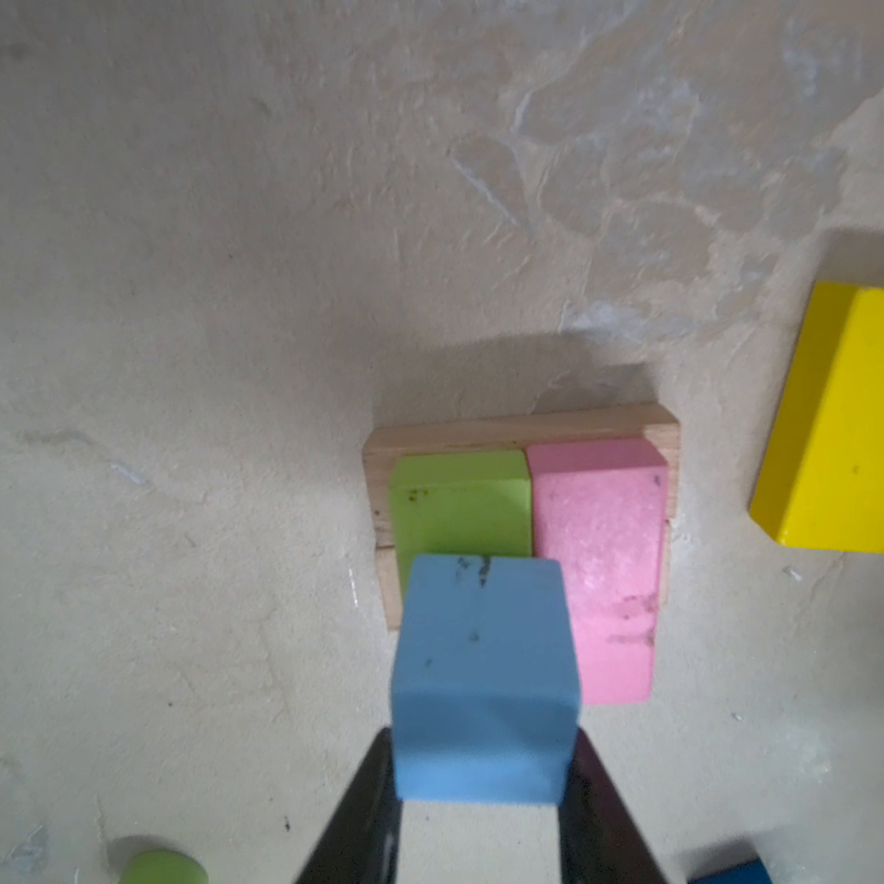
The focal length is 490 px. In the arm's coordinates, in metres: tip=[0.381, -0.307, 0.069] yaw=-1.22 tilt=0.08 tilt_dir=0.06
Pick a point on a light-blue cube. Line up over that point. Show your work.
Light-blue cube: pixel (480, 665)
Going straight down, the gripper lands at: (476, 712)
Error right in the picture ≈ 0.001 m
Error up in the picture ≈ 0.020 m
Picture right, in the arm's axes = (cos(yaw), sin(yaw)) = (cos(-1.22), sin(-1.22)) = (0.344, -0.939)
Picture up, in the arm's axes = (-sin(yaw), cos(yaw)) = (0.939, 0.344)
Move = error right * picture right + error up * picture up = 0.001 * (0.344, -0.939) + 0.020 * (0.939, 0.344) = (0.019, 0.006) m
New position = tip + move = (0.381, -0.307) + (0.019, 0.006) = (0.400, -0.301) m
Distance to move = sqrt(0.019^2 + 0.006^2) = 0.01992 m
Lined up to begin with (within 0.02 m)? 0.01992 < 0.02, so yes
